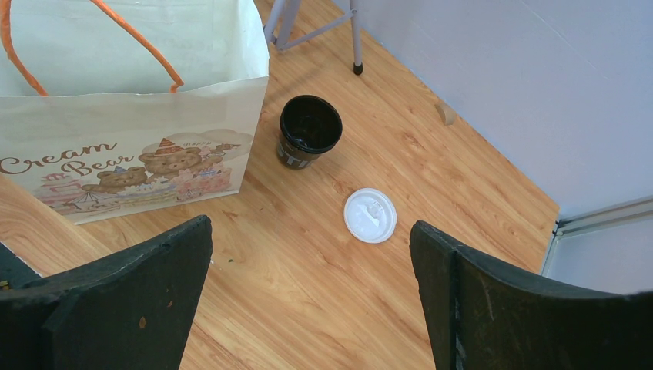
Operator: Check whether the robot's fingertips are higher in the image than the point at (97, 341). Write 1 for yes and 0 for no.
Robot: 1.
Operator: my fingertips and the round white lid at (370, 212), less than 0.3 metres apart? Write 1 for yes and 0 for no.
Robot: 0
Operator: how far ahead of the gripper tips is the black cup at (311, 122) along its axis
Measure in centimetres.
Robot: 32.1 centimetres.
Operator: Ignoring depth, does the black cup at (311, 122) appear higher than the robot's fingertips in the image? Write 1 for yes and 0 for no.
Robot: 1.
